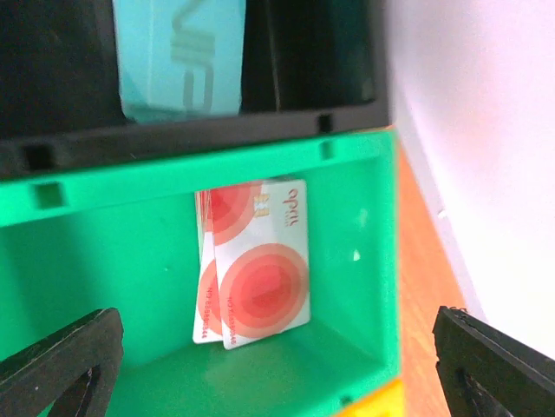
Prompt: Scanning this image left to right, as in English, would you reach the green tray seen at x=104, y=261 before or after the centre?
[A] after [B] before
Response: B

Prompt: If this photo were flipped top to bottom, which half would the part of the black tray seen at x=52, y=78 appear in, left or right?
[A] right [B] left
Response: B

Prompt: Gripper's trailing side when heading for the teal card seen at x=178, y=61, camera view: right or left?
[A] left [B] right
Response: B

